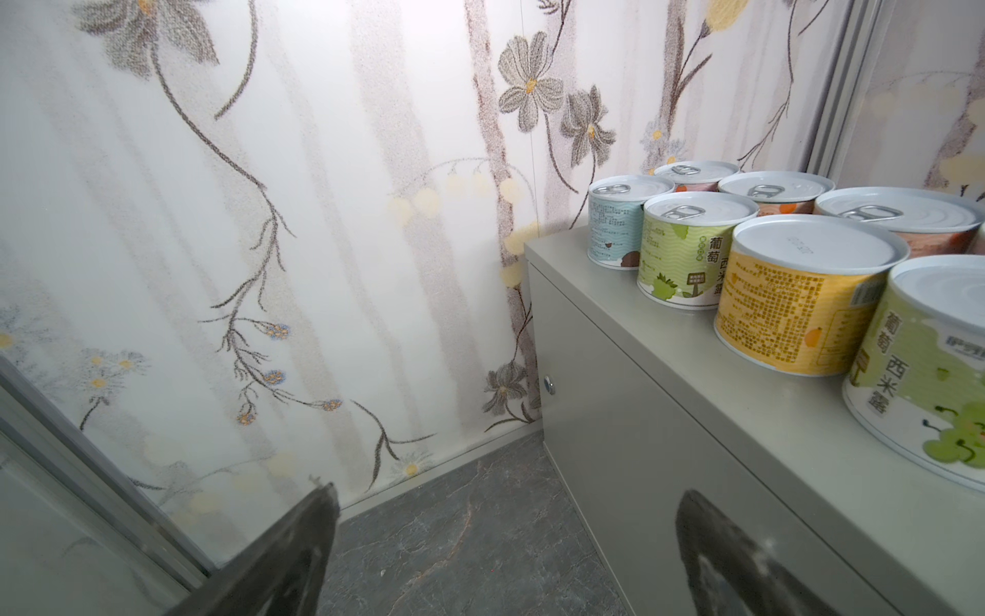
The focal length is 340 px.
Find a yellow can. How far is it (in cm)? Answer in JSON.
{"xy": [808, 266], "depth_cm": 16.8}
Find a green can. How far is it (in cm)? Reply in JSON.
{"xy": [689, 221], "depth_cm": 23.2}
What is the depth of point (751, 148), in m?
0.632
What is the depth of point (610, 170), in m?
0.535
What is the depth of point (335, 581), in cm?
45.7
